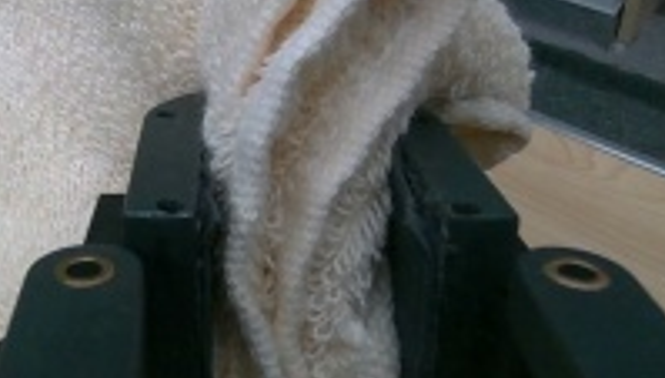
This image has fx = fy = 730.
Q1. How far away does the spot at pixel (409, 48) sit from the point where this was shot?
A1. About 3.4 in

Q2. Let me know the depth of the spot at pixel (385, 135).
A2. About 3.5 in

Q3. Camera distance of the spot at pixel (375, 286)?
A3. About 3.6 in

